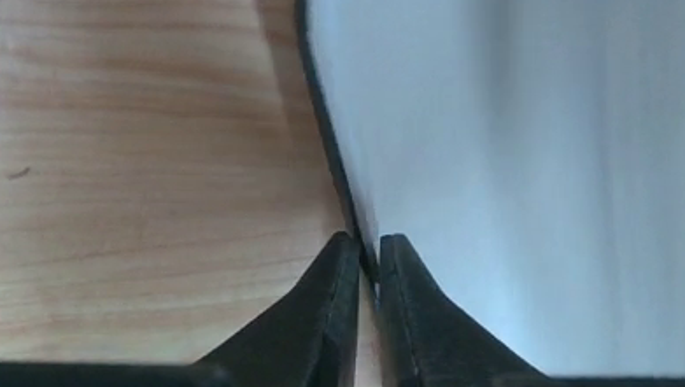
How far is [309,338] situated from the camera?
3.62 inches

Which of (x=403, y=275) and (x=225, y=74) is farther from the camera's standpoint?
(x=225, y=74)

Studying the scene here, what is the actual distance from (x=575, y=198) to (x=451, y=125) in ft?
0.114

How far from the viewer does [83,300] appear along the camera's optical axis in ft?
0.516

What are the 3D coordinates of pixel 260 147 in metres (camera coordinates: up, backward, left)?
(0.009, -0.151, 0.016)

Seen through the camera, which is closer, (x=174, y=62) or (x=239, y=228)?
(x=174, y=62)

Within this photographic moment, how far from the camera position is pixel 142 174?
0.147m

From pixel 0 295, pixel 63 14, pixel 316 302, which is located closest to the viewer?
pixel 316 302

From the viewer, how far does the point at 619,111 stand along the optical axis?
0.516 feet

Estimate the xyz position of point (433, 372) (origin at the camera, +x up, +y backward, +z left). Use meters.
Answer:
(-0.019, -0.080, -0.010)

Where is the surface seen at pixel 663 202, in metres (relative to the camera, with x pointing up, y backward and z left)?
(-0.002, -0.158, -0.068)

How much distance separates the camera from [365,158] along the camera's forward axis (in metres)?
0.153

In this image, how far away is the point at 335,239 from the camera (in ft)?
0.449

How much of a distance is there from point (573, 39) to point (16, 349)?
0.130 m

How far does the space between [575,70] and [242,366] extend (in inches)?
4.05

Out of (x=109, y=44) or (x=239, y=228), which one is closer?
(x=109, y=44)

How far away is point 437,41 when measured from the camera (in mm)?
147

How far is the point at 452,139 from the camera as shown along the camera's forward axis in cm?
15.7

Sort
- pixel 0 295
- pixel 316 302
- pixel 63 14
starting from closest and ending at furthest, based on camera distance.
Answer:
pixel 316 302 → pixel 63 14 → pixel 0 295

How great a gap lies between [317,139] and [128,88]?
38mm

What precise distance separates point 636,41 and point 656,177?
0.096 feet

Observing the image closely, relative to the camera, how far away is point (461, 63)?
150 mm

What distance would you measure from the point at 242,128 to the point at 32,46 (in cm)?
4.0
